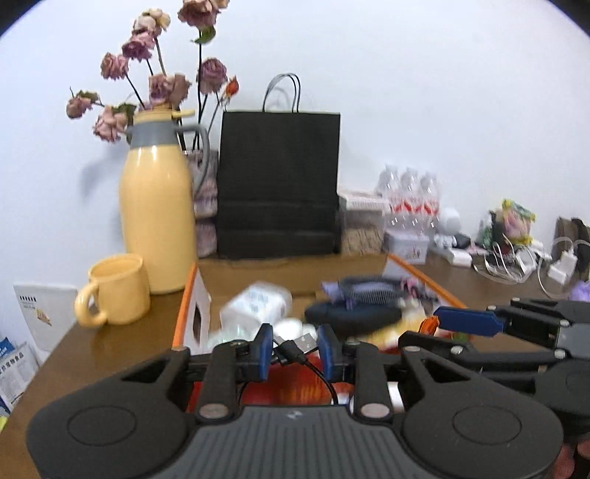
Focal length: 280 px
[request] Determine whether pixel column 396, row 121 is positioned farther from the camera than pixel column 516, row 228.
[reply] no
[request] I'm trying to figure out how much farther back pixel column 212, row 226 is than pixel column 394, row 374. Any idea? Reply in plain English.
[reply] With pixel column 394, row 374 set to zero depth, pixel column 212, row 226 sits at 49.9 cm.
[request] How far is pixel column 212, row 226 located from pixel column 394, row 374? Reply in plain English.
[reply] distance from pixel column 212, row 226 to pixel column 394, row 374 is roughly 56.1 cm
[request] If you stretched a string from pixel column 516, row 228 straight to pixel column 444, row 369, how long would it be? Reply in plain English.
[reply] Pixel column 516, row 228 and pixel column 444, row 369 sit about 97.2 cm from each other.
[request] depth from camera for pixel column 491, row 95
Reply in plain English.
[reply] Pixel column 491, row 95 lies at roughly 58.4 cm from the camera.
